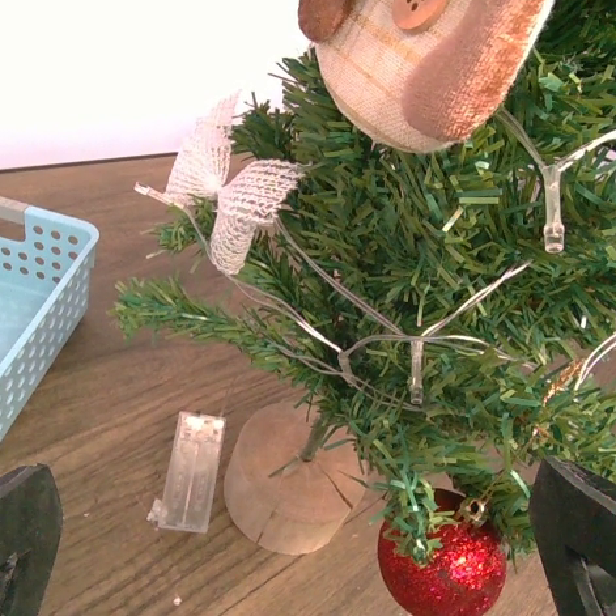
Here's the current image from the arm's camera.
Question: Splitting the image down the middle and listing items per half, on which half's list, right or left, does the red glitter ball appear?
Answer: right

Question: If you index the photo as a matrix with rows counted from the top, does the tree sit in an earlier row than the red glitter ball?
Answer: yes

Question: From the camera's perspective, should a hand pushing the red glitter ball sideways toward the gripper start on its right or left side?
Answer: right

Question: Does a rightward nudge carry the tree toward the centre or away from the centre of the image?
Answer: away from the centre

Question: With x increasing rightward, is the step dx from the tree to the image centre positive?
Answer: no

